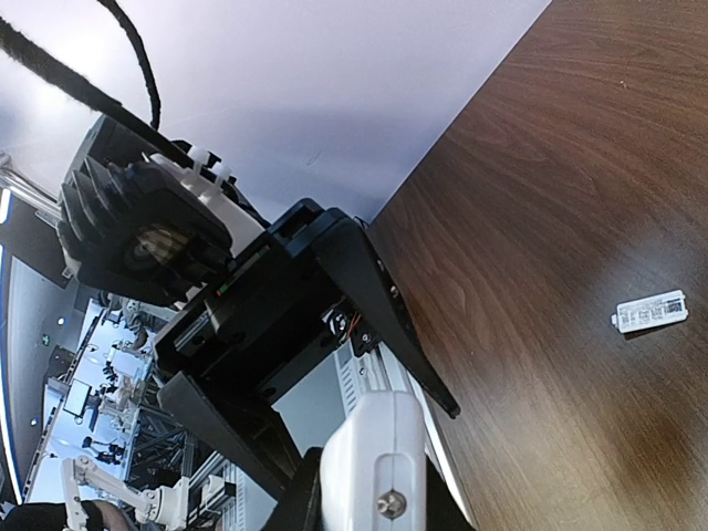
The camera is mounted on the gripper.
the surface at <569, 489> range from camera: 21.5 cm
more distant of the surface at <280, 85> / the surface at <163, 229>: The surface at <280, 85>
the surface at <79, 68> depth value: 47.5 cm
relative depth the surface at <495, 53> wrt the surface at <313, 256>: 43.8 cm
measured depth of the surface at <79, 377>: 271.2 cm
